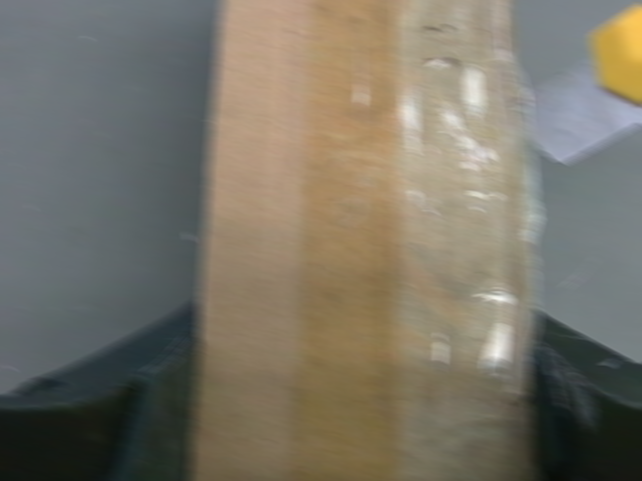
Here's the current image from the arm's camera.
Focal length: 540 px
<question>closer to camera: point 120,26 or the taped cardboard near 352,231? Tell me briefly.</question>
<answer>The taped cardboard near 352,231.</answer>
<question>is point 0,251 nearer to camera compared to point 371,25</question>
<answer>No</answer>
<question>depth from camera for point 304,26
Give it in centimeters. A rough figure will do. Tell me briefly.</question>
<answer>Roughly 11 cm from the viewpoint.</answer>
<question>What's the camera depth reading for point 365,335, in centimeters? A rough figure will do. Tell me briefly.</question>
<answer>Around 9 cm.</answer>
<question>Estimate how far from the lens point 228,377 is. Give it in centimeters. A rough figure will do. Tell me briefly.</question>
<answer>Roughly 10 cm.</answer>
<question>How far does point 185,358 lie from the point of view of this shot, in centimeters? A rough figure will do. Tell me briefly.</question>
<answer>About 10 cm.</answer>
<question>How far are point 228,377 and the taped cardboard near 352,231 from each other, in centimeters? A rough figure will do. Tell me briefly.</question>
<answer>Roughly 3 cm.</answer>
